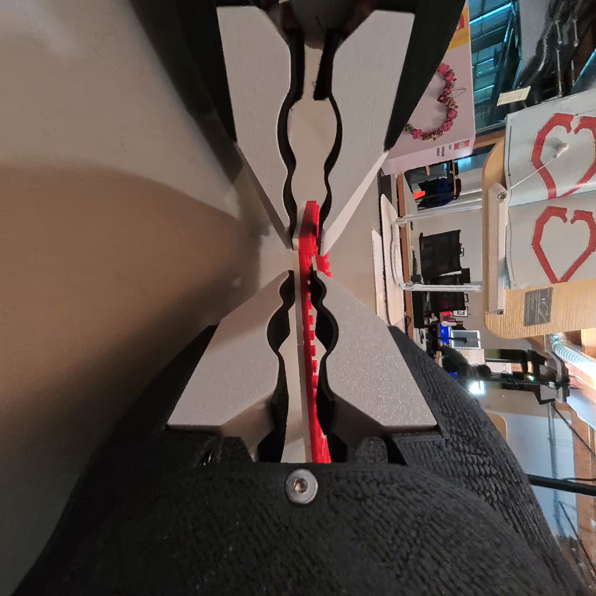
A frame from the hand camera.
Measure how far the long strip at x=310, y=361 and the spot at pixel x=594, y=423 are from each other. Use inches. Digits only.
214.6
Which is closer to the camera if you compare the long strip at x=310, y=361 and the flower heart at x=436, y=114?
long strip
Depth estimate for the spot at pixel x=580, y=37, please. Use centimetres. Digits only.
435.3
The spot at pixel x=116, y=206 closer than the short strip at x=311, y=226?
yes
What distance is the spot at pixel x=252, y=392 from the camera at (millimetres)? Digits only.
73
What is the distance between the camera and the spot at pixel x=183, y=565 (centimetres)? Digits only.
4.2
